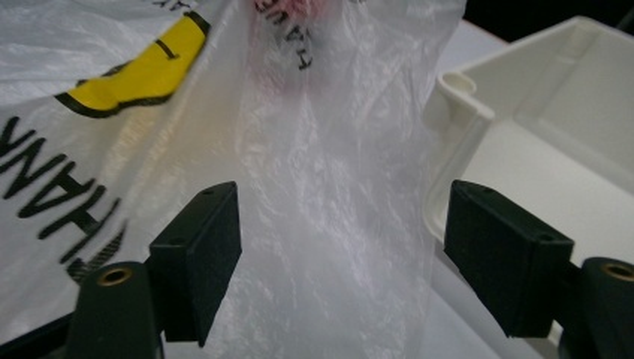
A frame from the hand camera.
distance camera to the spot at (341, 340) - 5.8 inches
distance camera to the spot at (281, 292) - 6.2 inches
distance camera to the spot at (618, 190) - 9.7 inches
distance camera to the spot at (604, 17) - 52.3 inches
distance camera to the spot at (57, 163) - 7.2 inches
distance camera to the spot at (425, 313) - 6.4 inches
